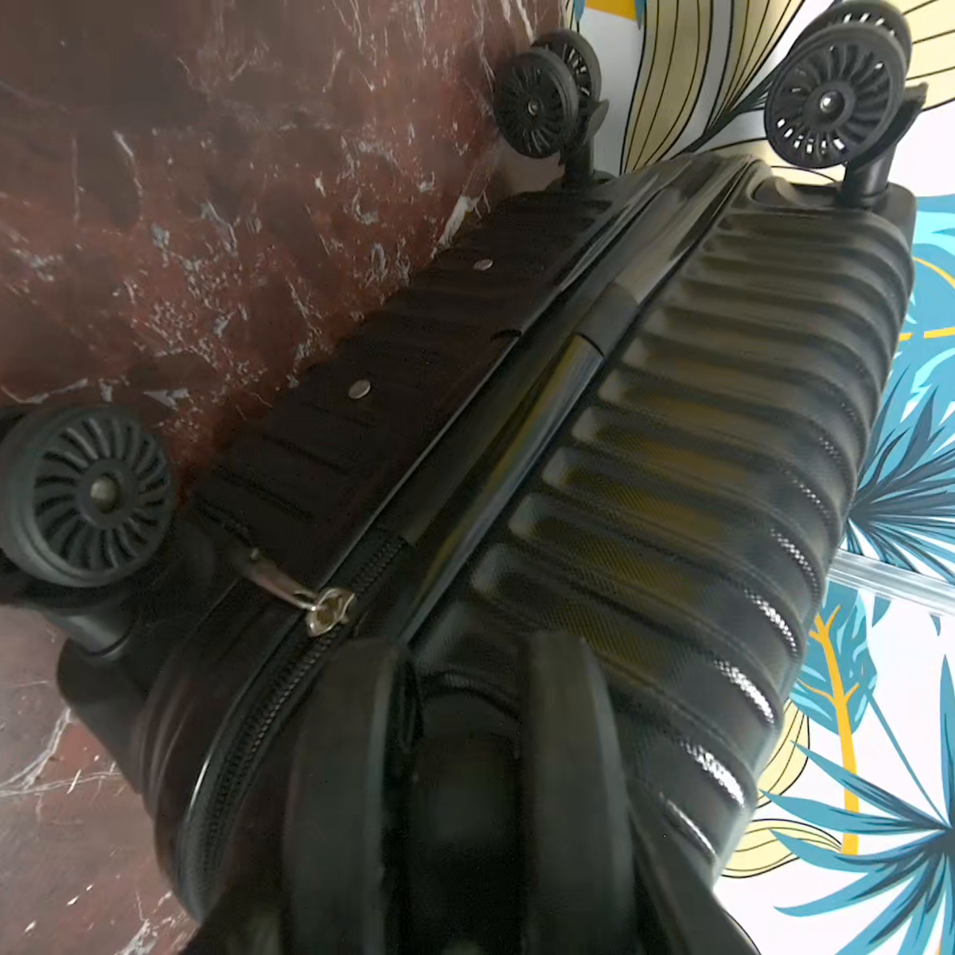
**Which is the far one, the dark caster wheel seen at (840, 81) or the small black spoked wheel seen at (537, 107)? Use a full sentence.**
Out of the dark caster wheel seen at (840, 81) and the small black spoked wheel seen at (537, 107), the one further from the camera is the small black spoked wheel.

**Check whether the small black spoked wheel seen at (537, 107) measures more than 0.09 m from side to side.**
Nope.

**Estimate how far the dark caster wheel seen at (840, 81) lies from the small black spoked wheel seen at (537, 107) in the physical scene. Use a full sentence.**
The straight-line distance between the small black spoked wheel seen at (537, 107) and the dark caster wheel seen at (840, 81) is 144 mm.

